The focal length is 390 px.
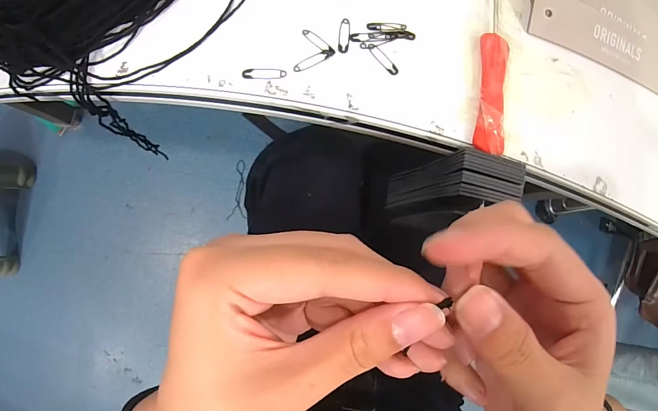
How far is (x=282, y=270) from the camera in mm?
114

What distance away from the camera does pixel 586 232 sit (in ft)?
3.152

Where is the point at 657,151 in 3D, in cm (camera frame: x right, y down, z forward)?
(21.1, -4.9, 18.7)

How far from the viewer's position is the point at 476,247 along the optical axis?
0.371ft

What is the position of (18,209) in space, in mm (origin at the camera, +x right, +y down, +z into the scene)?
(-820, -42, 805)

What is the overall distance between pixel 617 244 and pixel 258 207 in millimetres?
1104

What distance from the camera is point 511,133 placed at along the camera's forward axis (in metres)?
0.175

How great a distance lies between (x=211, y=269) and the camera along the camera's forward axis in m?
0.113

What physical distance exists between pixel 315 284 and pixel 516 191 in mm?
104

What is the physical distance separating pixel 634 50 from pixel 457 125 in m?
0.147

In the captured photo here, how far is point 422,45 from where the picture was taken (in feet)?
0.566

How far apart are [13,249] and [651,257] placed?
1.459m

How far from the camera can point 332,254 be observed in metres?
0.118

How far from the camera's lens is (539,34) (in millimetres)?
178

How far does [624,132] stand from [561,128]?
0.056m

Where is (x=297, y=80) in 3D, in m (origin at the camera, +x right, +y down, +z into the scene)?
(-0.014, -0.055, 0.166)

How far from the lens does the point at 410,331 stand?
115 millimetres
